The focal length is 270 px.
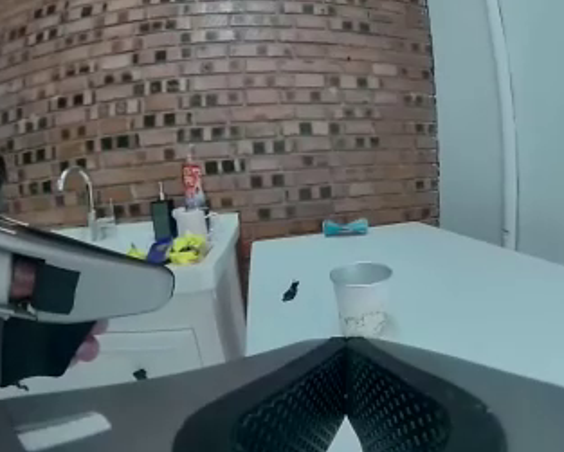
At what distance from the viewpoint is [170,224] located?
0.892 metres

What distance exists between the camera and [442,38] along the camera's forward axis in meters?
0.824

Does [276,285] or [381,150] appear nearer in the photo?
[276,285]

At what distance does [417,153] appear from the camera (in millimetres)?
991

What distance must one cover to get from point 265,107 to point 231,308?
681 millimetres

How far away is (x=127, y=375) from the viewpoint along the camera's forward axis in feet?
1.911

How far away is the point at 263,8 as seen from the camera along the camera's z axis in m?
0.862

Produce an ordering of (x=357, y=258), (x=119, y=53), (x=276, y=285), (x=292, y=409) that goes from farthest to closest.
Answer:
(x=119, y=53), (x=357, y=258), (x=276, y=285), (x=292, y=409)

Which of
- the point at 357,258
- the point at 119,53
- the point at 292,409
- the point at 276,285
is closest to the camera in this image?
the point at 292,409

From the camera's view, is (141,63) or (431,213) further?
(431,213)

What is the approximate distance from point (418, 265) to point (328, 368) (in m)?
0.502

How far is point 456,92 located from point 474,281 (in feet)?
2.635

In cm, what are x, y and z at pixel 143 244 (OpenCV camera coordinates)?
(-46.6, 6.3, 90.3)

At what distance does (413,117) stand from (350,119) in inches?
10.90

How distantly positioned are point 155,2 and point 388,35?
3.050 ft

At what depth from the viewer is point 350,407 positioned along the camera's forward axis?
3.80 inches

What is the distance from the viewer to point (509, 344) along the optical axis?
0.771ft

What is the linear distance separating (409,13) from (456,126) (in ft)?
1.833

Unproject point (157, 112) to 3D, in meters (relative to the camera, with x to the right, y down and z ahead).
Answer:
(-0.458, -0.394, 0.924)

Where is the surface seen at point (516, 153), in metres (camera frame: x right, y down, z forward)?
(0.676, -0.208, 0.590)

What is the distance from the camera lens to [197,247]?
0.606 meters

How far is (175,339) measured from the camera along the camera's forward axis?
1.865 feet
